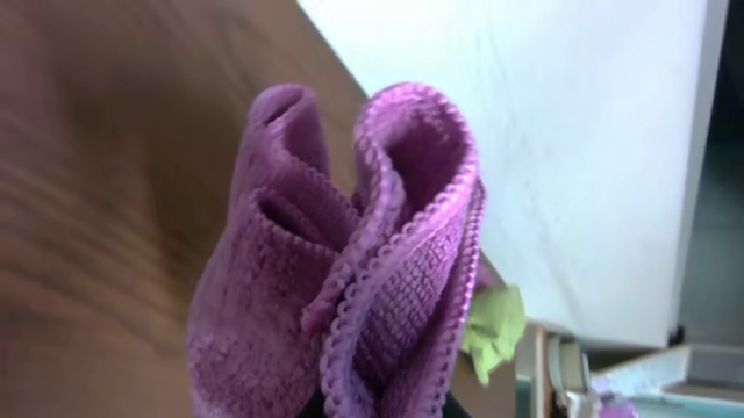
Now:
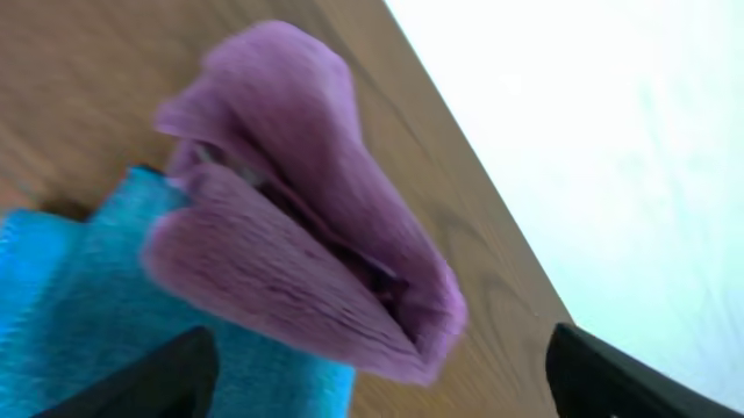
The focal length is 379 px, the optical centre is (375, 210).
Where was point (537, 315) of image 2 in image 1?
[317, 79]
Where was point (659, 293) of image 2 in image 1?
[440, 48]
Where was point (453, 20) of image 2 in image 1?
out of view
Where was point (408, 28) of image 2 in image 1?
out of view
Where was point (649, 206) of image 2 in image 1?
out of view
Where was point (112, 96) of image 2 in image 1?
out of view
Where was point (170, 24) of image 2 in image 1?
out of view
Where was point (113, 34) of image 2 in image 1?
out of view
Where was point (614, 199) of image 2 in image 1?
out of view
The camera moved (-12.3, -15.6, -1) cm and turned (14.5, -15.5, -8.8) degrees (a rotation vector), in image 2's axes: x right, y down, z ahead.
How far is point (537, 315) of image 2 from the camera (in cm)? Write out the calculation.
In image 1: (317, 79)
Lens distortion: small
With the camera's turn undone = (317, 79) rotated by (-14.5, 15.5, 8.8) degrees = (433, 181)
Parallax in y = 181 - 315 = -134 px
Pixels from centre = 181 - 210 = -29 px
Depth = (focal length * move down - pixels from centre * move ahead) / parallax = (379 * (-15.6) - (-29) * (-1)) / (-134) = (-5912.4 - 29) / (-134) = -5941.4 / (-134) = 44.3 cm
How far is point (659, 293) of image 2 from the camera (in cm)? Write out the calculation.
In image 1: (440, 48)
Lens distortion: small
With the camera's turn undone = (440, 48) rotated by (-14.5, 15.5, 8.8) degrees = (563, 163)
Parallax in y = 163 - 293 = -130 px
Pixels from centre = 163 - 210 = -47 px
Depth = (focal length * move down - pixels from centre * move ahead) / parallax = (379 * (-15.6) - (-47) * (-1)) / (-130) = (-5912.4 - 47) / (-130) = -5959.4 / (-130) = 45.8 cm
